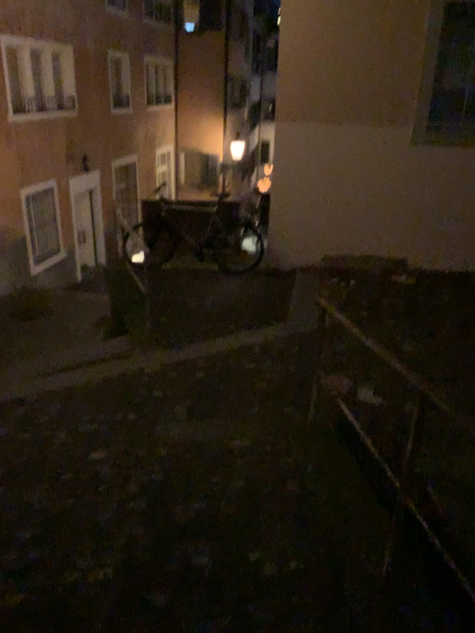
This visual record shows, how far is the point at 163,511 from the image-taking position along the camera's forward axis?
7.52 ft

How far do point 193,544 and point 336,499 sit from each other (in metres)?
0.69

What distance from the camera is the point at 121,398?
12.2 ft

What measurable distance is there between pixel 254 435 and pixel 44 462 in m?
1.16

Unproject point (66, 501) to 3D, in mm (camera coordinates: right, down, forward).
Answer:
(-769, 872, 2400)

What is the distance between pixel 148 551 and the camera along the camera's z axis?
6.57 feet

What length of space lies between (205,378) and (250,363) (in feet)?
1.46

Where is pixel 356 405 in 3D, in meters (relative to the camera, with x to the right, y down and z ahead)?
(0.86, 0.69, 3.79)

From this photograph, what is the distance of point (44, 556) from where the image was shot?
6.58 feet

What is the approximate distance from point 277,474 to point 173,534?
641 mm

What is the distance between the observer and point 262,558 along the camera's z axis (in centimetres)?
194

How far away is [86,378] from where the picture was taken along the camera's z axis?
4.11 metres

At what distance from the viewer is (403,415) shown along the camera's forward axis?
142 inches

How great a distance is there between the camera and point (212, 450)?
2.88 metres

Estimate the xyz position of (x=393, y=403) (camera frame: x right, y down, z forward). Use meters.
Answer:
(1.11, 0.66, 3.75)

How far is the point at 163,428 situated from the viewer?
127 inches
